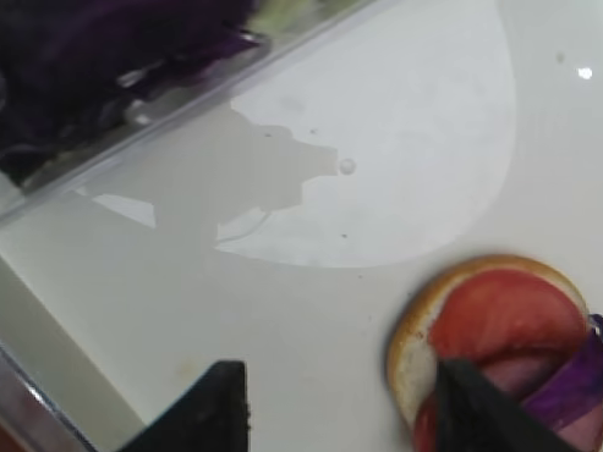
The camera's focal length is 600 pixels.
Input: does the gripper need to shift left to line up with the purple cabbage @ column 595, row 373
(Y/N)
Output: N
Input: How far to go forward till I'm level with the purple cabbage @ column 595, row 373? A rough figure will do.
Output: The fingertips would come level with the purple cabbage @ column 595, row 373 after a forward move of 0.09 m.
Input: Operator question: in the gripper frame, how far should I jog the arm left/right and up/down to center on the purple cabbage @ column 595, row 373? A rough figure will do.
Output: Aligning the claw with the purple cabbage @ column 595, row 373 in the tool frame takes 0.09 m right and 0.05 m down.
